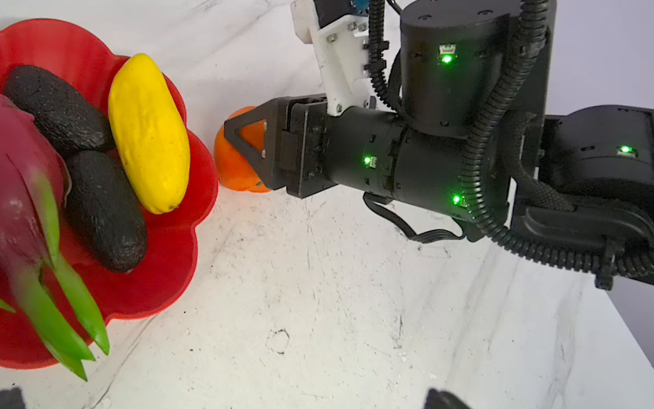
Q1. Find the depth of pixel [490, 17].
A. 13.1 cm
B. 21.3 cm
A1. B

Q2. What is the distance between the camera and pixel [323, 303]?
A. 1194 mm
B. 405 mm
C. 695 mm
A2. B

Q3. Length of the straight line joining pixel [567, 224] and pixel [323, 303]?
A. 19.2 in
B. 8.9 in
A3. B

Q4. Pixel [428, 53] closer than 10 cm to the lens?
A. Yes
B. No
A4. B

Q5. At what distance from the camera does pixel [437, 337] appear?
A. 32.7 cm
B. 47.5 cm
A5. B

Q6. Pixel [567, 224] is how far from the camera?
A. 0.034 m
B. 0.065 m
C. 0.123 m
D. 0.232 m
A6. D

